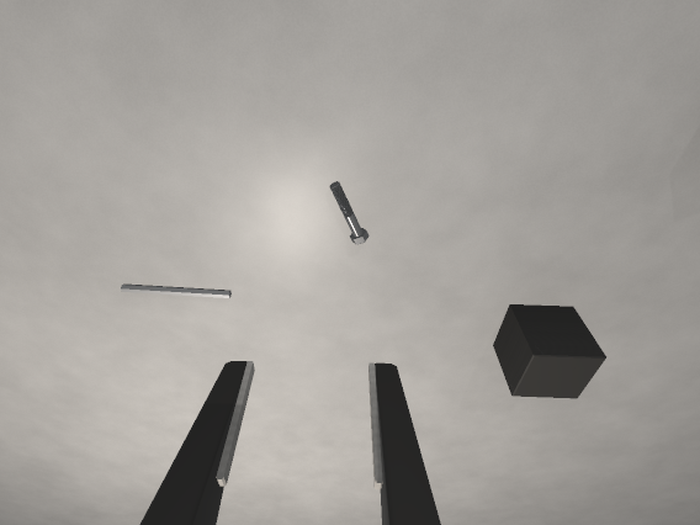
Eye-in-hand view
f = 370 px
1. From the camera's viewpoint, is the cube @ (546, 351) closer in than pixel (616, 413)? (Y/N)
Y
2. From the camera's viewpoint, is pixel (3, 75) closer in than pixel (441, 318)? (Y/N)
Y
3. From the camera's viewpoint, is the bolt @ (349, 215) closer in than pixel (528, 77)? (Y/N)
N
